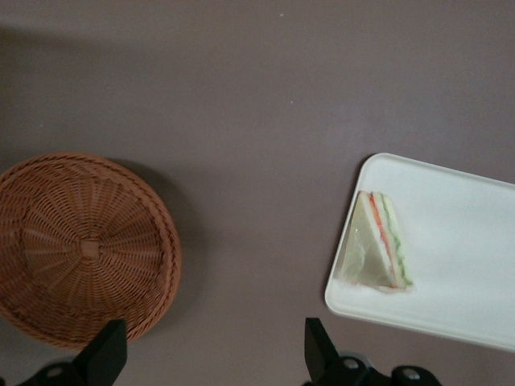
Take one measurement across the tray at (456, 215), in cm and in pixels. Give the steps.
Physical size ≈ 27.2 cm
Edge pixels: (417, 330), (451, 169)
Apparent size = √((451 - 417)² + (330 - 169)²) = 165 px
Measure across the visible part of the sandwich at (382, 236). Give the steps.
Physical size ≈ 14.7 cm
Edge pixels: (374, 287), (389, 198)
Apparent size = √((389 - 374)² + (287 - 198)²) = 90 px
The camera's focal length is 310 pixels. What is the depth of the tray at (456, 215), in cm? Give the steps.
Depth = focal length · physical size / apparent size = 310 · 27.2 / 165 = 51.1 cm
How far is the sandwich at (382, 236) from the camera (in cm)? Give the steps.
Depth = focal length · physical size / apparent size = 310 · 14.7 / 90 = 50.6 cm
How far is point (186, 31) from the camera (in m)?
0.44
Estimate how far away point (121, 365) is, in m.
0.14
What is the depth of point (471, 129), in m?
0.47
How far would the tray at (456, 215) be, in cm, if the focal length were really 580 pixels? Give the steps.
Depth = focal length · physical size / apparent size = 580 · 27.2 / 165 = 95.6 cm
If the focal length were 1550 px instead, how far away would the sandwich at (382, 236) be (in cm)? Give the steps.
Depth = focal length · physical size / apparent size = 1550 · 14.7 / 90 = 253.2 cm
